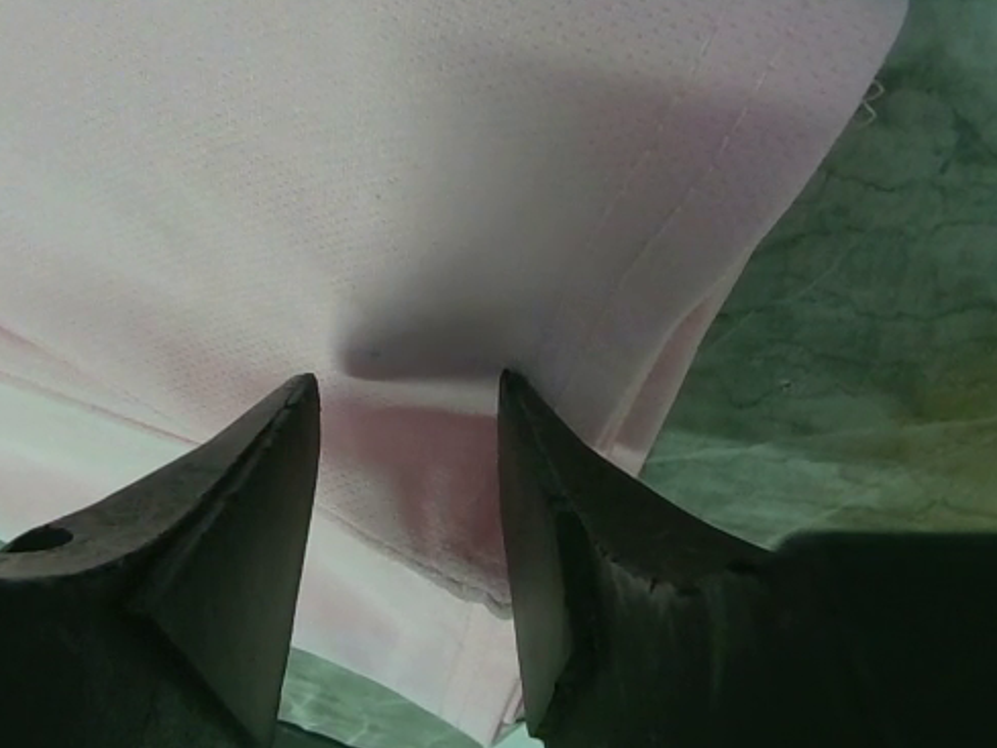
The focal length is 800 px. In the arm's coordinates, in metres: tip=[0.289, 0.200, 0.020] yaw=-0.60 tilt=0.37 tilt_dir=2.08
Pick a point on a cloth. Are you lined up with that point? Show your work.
Cloth: pixel (166, 115)
Spot straight below the gripper: (415, 376)
Error right in the picture ≈ -0.044 m
Error up in the picture ≈ 0.048 m
Picture right, in the arm's axes = (cos(yaw), sin(yaw)) = (cos(-0.60), sin(-0.60)) = (0.825, -0.565)
Picture up, in the arm's axes = (-sin(yaw), cos(yaw)) = (0.565, 0.825)
Move = error right * picture right + error up * picture up = -0.044 * (0.825, -0.565) + 0.048 * (0.565, 0.825) = (-0.009, 0.064) m
New position = tip + move = (0.289, 0.200) + (-0.009, 0.064) = (0.280, 0.264) m
Distance to move = sqrt((-0.009)^2 + 0.064^2) = 0.065 m
Lined up (within 0.02 m)? 0.065 >= 0.02, so no
